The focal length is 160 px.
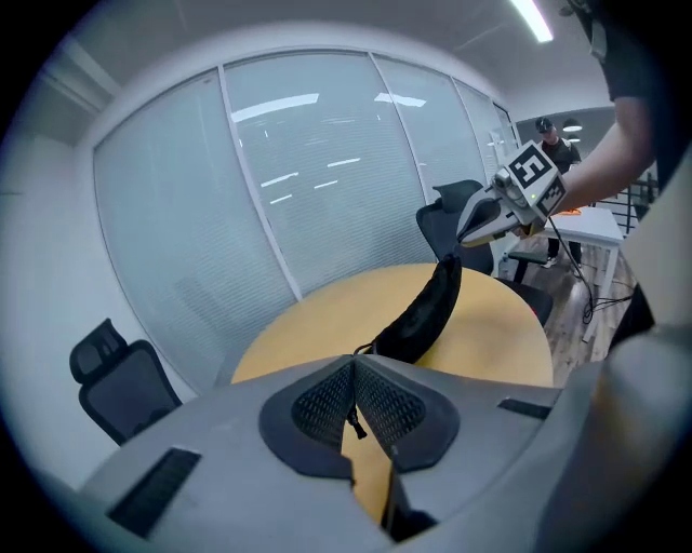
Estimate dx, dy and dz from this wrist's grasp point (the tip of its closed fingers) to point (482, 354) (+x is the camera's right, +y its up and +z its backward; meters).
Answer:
(0.280, -0.116, -0.162)

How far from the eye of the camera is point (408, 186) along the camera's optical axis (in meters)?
1.036

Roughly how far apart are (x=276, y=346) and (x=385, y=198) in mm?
1036

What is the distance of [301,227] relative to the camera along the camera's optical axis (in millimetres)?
873

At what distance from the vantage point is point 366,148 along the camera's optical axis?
34.52 inches

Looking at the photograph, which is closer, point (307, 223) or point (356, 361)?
point (356, 361)

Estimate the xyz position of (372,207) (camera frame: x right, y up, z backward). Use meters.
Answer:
(0.153, 0.435, -0.986)

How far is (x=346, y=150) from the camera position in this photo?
2.770ft

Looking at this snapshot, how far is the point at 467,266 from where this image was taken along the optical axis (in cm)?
84.4

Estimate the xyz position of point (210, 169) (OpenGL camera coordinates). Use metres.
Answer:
(-0.737, 0.574, -0.621)

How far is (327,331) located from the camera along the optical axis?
0.566 metres

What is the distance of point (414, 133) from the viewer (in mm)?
946

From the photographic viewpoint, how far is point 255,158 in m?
0.694

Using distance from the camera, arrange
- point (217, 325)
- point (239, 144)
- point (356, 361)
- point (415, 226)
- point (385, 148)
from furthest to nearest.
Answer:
point (415, 226), point (385, 148), point (217, 325), point (239, 144), point (356, 361)

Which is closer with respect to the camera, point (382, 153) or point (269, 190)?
point (269, 190)

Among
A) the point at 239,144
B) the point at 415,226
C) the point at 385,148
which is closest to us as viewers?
the point at 239,144

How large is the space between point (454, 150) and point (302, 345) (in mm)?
1863

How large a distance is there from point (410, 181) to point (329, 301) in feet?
3.270

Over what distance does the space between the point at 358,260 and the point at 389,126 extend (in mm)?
984

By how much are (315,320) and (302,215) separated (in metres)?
0.572

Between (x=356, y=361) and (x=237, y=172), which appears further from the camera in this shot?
(x=237, y=172)

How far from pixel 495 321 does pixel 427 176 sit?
1166 millimetres

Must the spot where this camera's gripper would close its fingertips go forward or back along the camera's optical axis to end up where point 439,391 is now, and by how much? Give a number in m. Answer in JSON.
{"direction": "back", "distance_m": 0.055}

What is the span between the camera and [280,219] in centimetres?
82.5

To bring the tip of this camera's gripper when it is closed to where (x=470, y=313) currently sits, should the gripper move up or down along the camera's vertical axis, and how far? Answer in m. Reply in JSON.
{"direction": "down", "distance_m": 0.053}

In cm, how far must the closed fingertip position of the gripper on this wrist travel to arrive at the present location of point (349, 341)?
39.4

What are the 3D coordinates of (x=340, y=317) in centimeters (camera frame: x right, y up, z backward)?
(-3.3, -16.0, -62.5)
